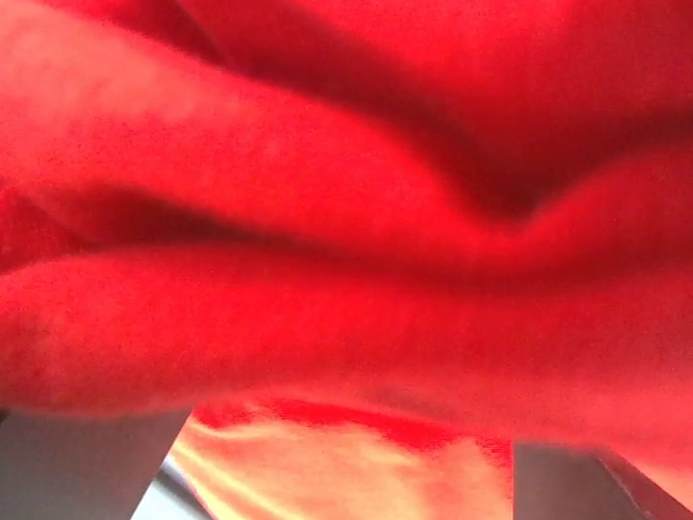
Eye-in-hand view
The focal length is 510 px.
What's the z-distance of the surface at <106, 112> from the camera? 0.088 metres or so.
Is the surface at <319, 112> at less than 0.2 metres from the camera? Yes.
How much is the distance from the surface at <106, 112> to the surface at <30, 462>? Roughly 0.057 metres.
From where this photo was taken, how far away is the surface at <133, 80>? About 0.087 metres.
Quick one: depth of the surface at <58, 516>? I'd estimate 0.087 metres.
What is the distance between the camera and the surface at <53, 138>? Roughly 0.091 metres.
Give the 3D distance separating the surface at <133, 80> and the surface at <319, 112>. Best guess: 0.032 metres.
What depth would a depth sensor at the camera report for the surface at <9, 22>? About 0.087 metres from the camera.
